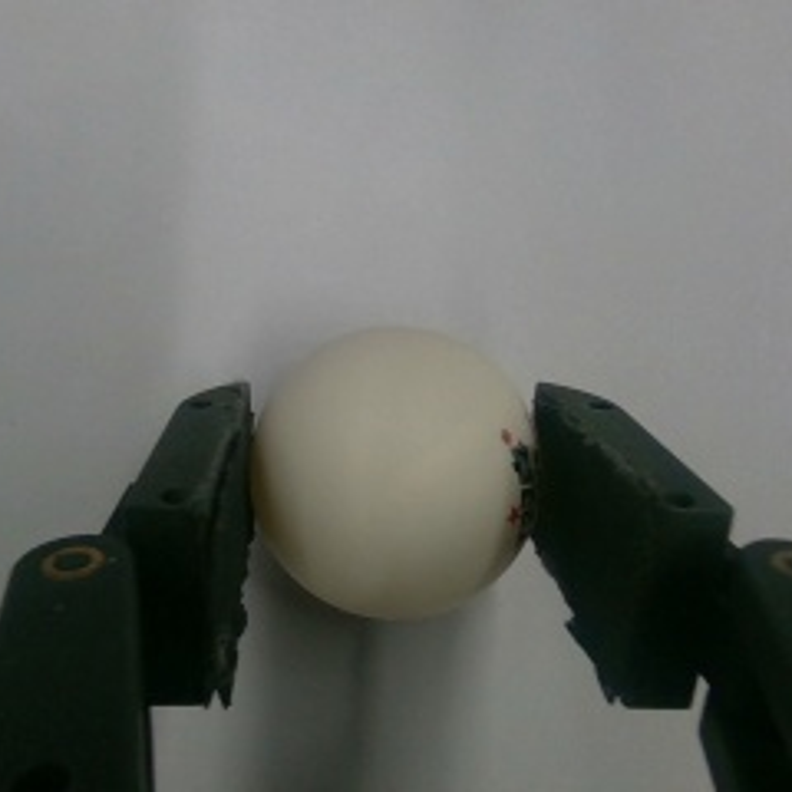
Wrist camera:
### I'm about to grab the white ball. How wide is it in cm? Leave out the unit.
3.3

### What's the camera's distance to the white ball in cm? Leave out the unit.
7.8

